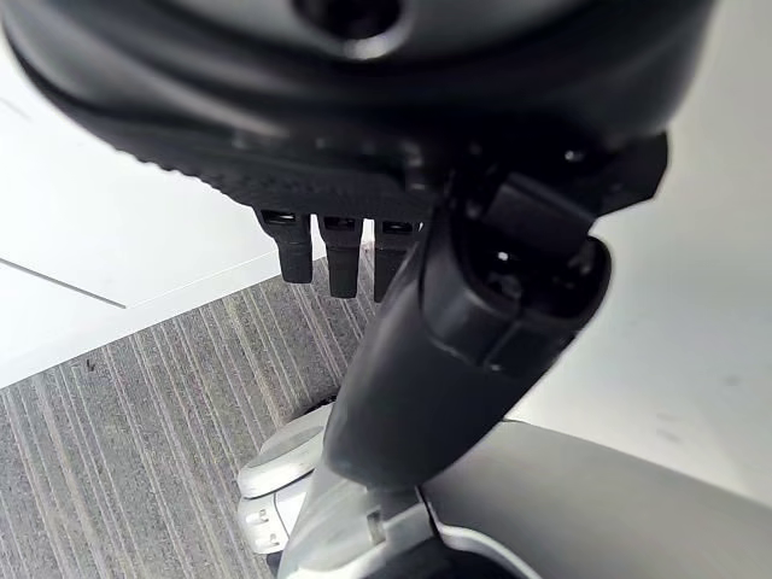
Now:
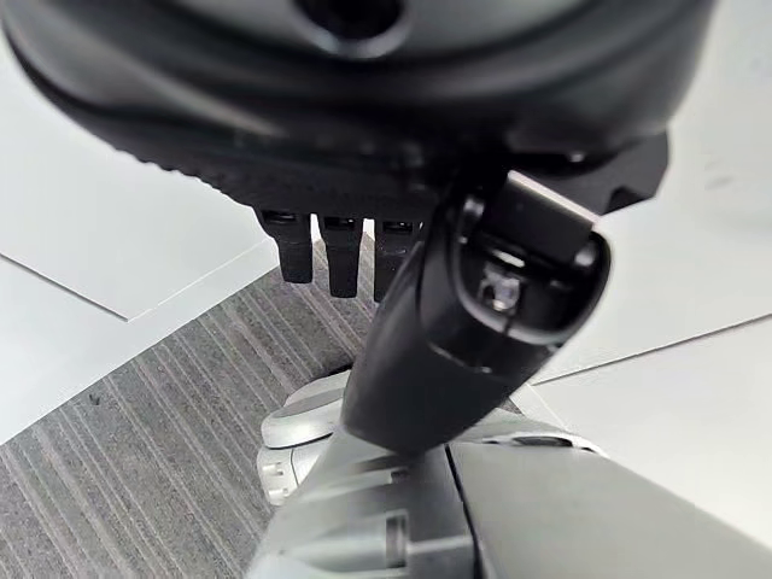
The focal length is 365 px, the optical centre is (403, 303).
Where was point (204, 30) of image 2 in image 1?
on the gripper
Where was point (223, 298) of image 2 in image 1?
[226, 294]
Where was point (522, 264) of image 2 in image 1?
moved
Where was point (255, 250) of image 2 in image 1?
[260, 259]
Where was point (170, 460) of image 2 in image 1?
[145, 438]
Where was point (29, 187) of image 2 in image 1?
[20, 208]
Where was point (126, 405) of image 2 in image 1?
[116, 377]
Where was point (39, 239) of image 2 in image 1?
[33, 246]
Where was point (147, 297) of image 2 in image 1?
[146, 291]
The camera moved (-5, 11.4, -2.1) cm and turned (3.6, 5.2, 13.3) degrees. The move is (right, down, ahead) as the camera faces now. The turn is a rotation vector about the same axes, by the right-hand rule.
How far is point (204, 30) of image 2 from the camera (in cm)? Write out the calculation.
In image 1: it moves with the camera, so can't triangulate
Depth by eye ≈ 4.2 cm
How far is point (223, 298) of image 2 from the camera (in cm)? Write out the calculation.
In image 1: (226, 294)
Lens distortion: small
Corrected for the turn = (226, 294) rotated by (-3.6, -5.2, -13.3) degrees = (188, 364)
Disparity in y = 364 - 298 = 66 px
Pixels from centre = 364 - 303 = 61 px
Depth = (focal length · move down - pixels from centre · move ahead) / disparity = (365 · 11.4 - 61 · (-2.1)) / 66 = (4161 - (-128.1)) / 66 = 4289.1 / 66 = 65.0 cm
